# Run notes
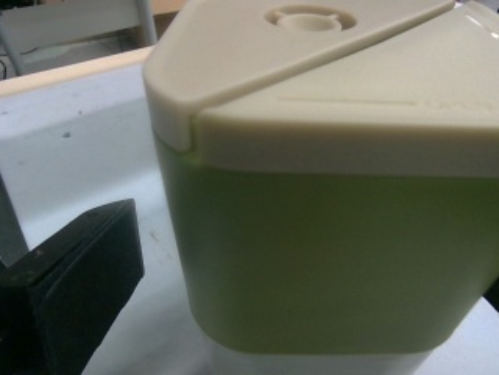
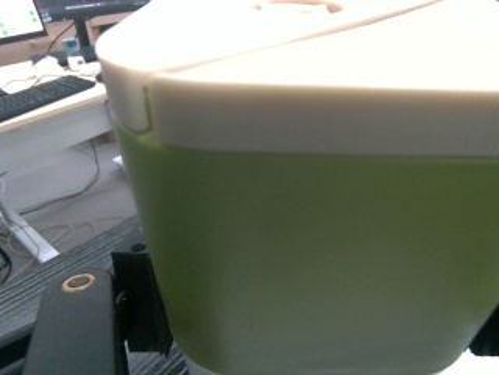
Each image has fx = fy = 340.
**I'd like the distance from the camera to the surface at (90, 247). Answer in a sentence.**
The distance between the lens and the surface at (90, 247) is 244 mm.

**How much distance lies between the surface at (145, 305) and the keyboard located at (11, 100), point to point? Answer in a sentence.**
The surface at (145, 305) and the keyboard located at (11, 100) are 1268 mm apart.

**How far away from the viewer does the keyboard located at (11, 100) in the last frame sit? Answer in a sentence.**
The distance between the lens and the keyboard located at (11, 100) in the last frame is 1083 mm.

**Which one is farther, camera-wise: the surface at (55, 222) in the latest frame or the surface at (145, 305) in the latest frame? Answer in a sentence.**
Between the surface at (55, 222) in the latest frame and the surface at (145, 305) in the latest frame, the one lying at greater depth is the surface at (55, 222) in the latest frame.

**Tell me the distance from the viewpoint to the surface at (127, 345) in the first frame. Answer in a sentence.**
The camera depth at the surface at (127, 345) in the first frame is 140 mm.

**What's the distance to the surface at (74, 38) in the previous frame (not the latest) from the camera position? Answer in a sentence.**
Judging by eye, the surface at (74, 38) in the previous frame (not the latest) is 1468 mm from the camera.

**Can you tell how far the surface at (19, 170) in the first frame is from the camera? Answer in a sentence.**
Relative to the camera, the surface at (19, 170) in the first frame sits at a depth of 224 mm.

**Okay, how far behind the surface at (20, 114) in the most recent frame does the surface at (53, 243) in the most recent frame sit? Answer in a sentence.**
The depth gap between the surface at (20, 114) in the most recent frame and the farther surface at (53, 243) in the most recent frame is 458 mm.

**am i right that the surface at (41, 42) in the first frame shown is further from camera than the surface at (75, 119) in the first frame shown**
yep

